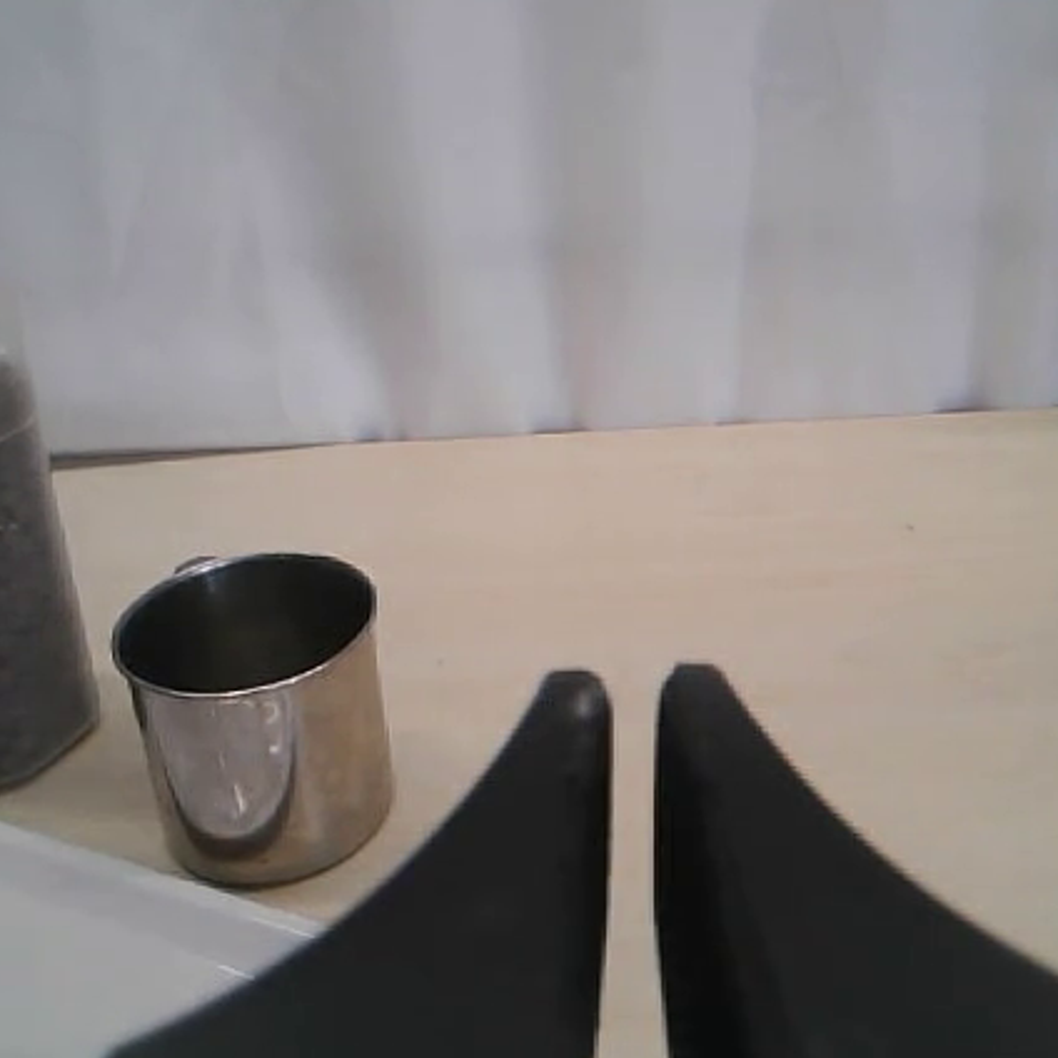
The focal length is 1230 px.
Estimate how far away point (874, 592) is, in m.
0.563
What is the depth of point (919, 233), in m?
0.689
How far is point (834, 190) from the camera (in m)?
0.673
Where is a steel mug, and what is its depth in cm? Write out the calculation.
Location: (248, 657)
Edges: (238, 558), (267, 881)
Apparent size = √((267 - 238)² + (881 - 558)²) = 324 px
Physical size ≈ 10.9 cm
Depth = focal length × physical size / apparent size = 1230 × 10.9 / 324 = 41.4 cm
